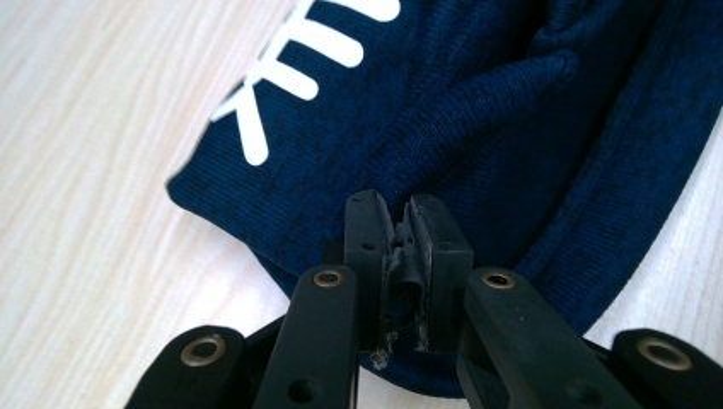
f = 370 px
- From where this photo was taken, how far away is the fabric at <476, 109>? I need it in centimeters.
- 10.6 cm
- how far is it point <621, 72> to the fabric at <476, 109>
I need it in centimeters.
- 7.2 cm
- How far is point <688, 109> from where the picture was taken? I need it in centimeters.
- 12.2 cm
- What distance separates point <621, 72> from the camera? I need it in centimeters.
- 13.4 cm
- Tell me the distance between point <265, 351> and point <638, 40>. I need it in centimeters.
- 16.3 cm
